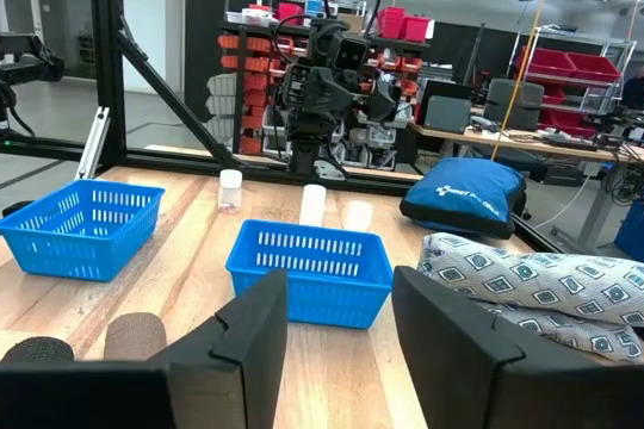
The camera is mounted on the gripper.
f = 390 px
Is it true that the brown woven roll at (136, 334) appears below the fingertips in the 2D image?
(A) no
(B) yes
(B)
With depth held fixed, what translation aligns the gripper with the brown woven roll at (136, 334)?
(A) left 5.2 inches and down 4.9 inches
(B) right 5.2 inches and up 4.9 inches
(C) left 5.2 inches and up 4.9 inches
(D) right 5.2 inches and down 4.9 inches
(A)
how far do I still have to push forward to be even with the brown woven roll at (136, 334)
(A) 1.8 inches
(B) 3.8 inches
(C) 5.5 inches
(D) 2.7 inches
(C)
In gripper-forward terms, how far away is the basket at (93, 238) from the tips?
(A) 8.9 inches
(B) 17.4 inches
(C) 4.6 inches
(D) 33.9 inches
(A)
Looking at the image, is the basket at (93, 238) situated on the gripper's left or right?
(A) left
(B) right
(A)
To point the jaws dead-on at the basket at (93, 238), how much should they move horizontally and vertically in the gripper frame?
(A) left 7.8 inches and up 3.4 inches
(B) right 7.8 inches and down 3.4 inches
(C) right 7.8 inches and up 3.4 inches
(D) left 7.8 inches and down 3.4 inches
(D)
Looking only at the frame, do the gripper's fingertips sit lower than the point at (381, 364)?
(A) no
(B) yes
(A)
